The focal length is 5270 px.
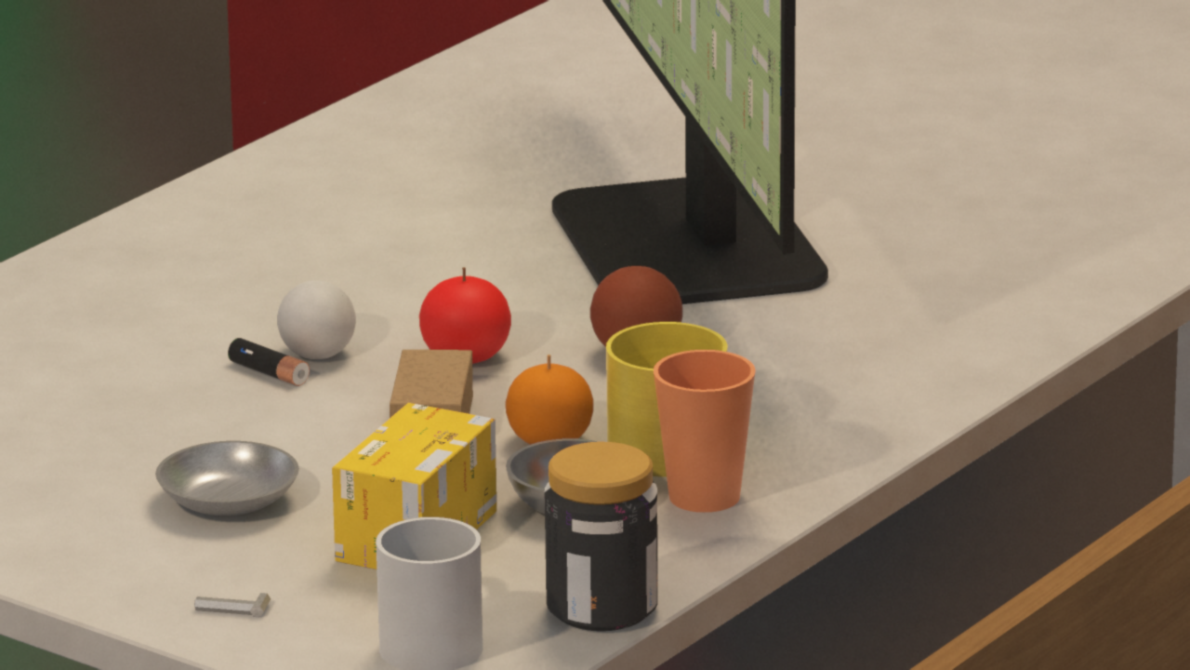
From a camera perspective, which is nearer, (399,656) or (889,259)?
(399,656)

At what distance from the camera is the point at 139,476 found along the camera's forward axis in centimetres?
361.5

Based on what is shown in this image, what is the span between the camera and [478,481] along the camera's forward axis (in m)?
3.522

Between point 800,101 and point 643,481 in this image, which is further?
point 800,101

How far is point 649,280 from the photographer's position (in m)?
3.758

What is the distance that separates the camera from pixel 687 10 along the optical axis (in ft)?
12.739

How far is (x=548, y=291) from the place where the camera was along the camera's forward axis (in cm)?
390.1

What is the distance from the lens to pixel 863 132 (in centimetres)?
418.6

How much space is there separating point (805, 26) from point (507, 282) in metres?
0.587

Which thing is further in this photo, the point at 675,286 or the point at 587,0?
the point at 587,0

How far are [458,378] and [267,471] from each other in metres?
0.161

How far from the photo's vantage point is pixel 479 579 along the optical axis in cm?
334.6

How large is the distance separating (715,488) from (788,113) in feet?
0.917

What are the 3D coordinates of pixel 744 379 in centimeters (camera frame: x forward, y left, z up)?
(355.5, -10.1, -3.0)

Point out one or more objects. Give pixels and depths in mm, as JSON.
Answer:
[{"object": "ball", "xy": [633, 301], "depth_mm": 3748}, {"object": "bowl", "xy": [227, 476], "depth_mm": 3602}]

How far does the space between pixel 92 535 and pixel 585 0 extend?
3.533 ft

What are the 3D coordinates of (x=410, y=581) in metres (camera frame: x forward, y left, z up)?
(3.321, 0.116, -0.155)

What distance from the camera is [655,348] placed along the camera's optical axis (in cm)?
365.5
